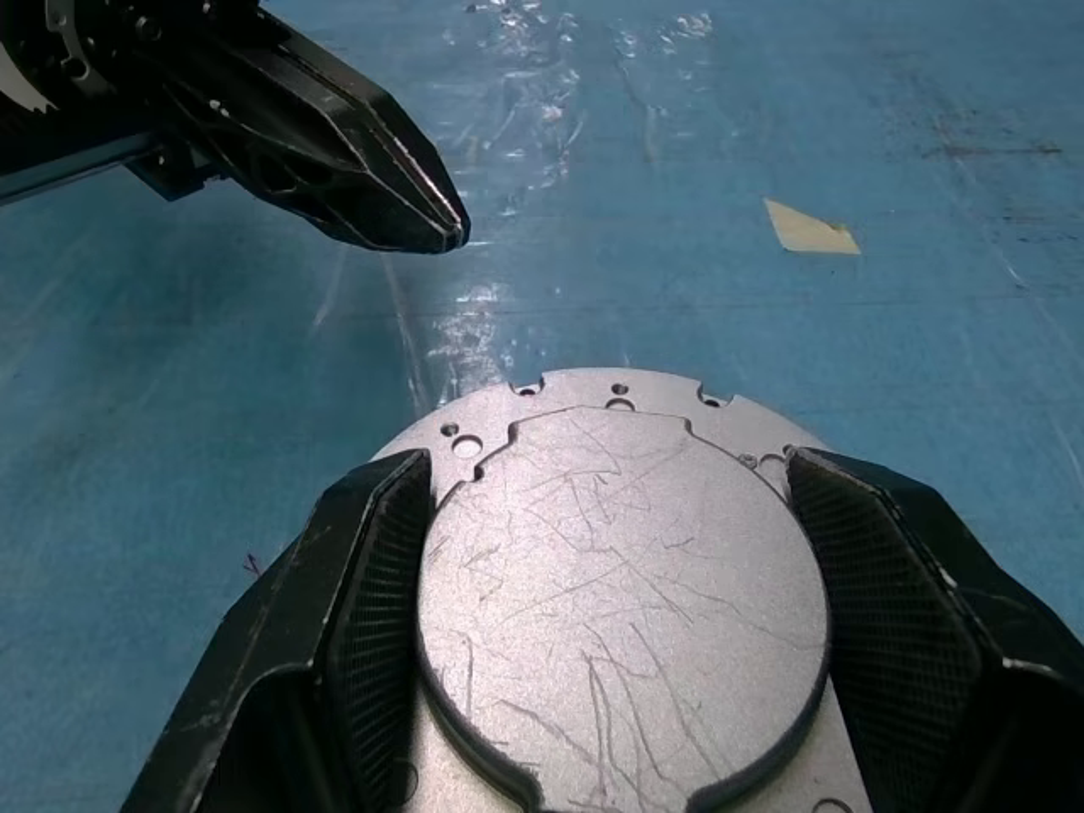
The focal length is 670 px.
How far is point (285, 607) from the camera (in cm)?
6.5
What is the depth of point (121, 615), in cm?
13.8
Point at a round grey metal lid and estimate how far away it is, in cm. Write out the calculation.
Location: (622, 610)
Edge pixels: (418, 606), (819, 577)
Apparent size = sqrt((819 - 418)**2 + (606 - 577)**2) = 402 px
Real size ~ 4.8 cm
Distance from the camera = focal length * real size / apparent size = 670 * 4.8 / 402 = 8.0 cm
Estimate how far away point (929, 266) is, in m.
0.210
